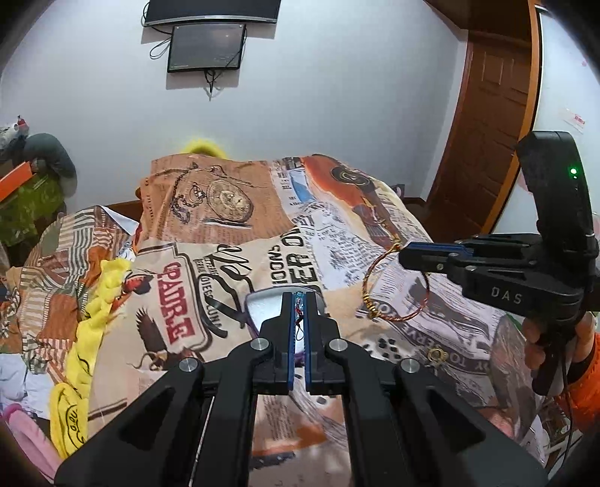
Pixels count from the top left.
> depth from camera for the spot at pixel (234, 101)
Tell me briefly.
Around 44 in.
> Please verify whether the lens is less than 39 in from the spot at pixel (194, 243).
yep
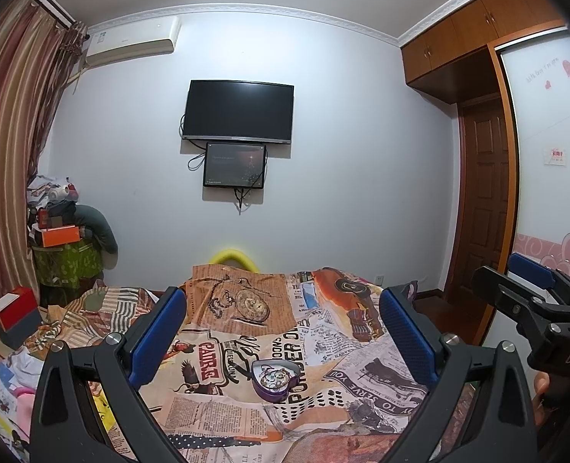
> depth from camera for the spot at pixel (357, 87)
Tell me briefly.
Around 62 in.
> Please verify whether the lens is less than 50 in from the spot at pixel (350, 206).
nope
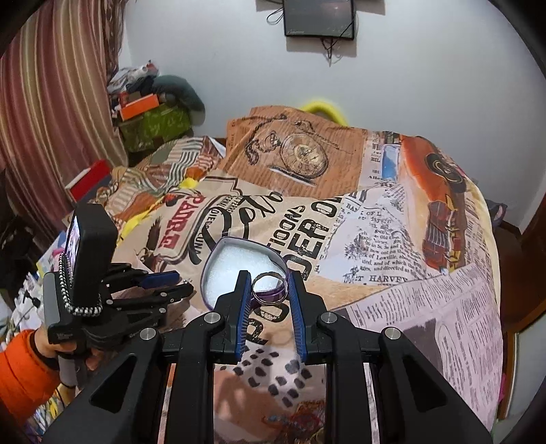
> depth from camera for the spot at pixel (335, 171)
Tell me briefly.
Around 20 in.
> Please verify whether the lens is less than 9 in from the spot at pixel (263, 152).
nope
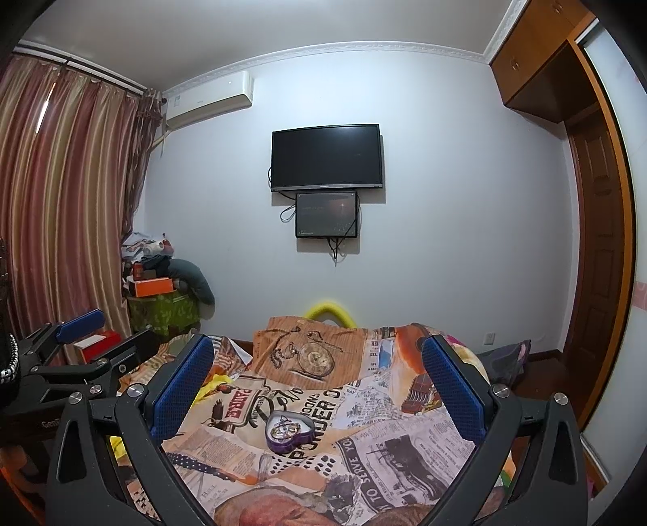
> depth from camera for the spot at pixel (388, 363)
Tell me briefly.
Around 32 in.
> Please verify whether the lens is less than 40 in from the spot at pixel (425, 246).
nope
